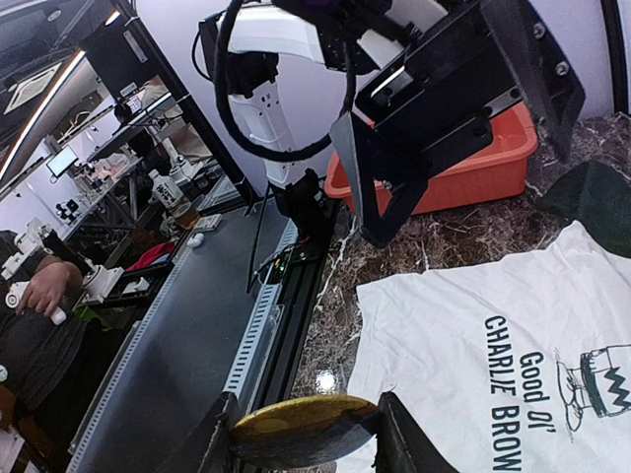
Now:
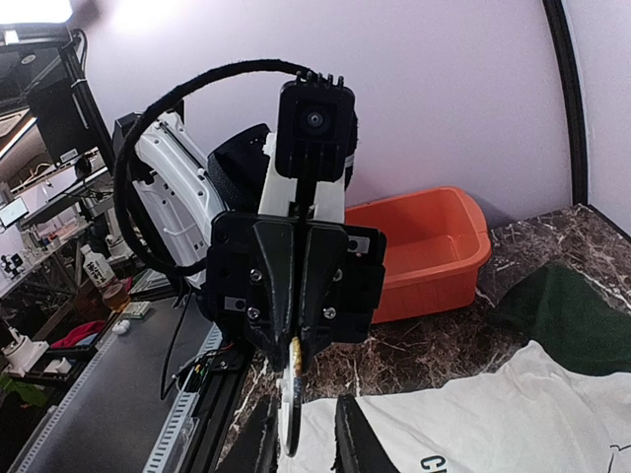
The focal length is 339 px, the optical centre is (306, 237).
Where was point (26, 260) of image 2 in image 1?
[81, 204]
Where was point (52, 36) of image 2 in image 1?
out of view
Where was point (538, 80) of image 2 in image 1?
out of view
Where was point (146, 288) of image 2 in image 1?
[213, 203]
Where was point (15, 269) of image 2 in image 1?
[71, 214]
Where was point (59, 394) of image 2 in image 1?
[141, 310]
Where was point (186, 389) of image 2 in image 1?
[269, 282]
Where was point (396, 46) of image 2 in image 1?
out of view
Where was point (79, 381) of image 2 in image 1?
[160, 295]
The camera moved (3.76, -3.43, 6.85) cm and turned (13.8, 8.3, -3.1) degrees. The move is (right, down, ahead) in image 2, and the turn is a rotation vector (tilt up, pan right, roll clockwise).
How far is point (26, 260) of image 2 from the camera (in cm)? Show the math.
Same point in image 1: (81, 204)
Lens distortion: too large to triangulate
Depth by eye ~ 255.1 cm
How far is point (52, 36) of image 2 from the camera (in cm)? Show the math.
Same point in image 1: out of view, so can't triangulate
Depth by eye ~ 50.0 cm
